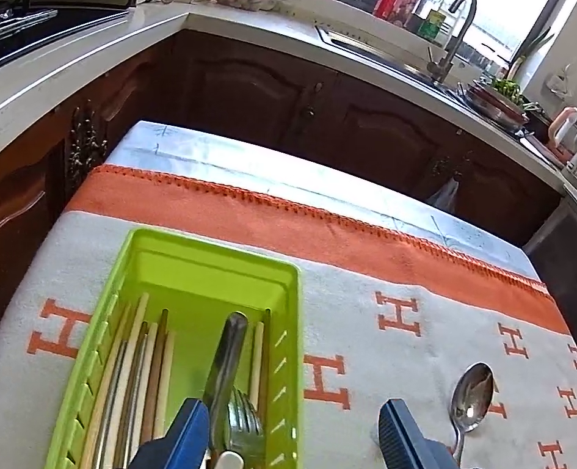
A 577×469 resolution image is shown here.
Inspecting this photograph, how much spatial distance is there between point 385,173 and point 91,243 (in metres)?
0.785

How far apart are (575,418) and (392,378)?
283mm

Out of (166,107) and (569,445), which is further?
(166,107)

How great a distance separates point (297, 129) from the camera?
33.58 inches

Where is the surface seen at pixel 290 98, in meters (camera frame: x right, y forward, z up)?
(0.005, 0.809, 0.309)

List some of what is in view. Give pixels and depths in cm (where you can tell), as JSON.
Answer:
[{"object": "sink", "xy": [381, 55]}, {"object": "large steel spoon", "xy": [471, 397], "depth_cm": 25.9}, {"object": "fork", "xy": [243, 425], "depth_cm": 17.9}, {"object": "stove", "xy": [16, 34]}, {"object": "knife", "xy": [227, 364], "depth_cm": 18.8}, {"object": "lime green utensil tray", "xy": [285, 364], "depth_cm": 21.0}]

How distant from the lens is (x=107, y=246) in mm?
272

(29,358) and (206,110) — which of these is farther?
(206,110)

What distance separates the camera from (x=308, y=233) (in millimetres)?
368

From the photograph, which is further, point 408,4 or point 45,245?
point 408,4

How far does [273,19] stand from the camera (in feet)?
3.052

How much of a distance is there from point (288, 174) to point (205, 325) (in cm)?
25.6

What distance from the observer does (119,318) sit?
21.9 centimetres

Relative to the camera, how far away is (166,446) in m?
0.083

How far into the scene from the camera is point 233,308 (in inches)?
10.44

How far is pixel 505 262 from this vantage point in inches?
20.51

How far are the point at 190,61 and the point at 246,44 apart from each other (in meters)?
0.127

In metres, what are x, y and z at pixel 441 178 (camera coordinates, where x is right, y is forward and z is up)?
(0.395, 0.925, 0.162)
